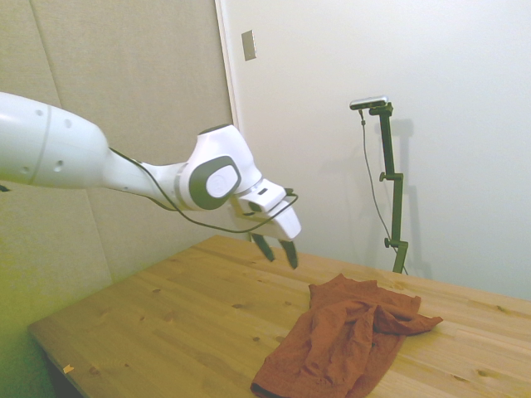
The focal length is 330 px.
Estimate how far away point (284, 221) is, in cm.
62.5
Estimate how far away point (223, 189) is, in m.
0.579
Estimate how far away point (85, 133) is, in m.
0.433
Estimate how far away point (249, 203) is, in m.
0.643
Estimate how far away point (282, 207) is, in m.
0.630
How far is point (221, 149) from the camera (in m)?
0.600
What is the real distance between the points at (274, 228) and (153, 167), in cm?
26.7
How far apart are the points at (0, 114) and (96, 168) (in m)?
0.120
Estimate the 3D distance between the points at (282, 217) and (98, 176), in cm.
32.1
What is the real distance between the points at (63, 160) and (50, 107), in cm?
6.8
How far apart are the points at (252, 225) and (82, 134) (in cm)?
40.1
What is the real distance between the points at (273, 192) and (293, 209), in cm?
5.1
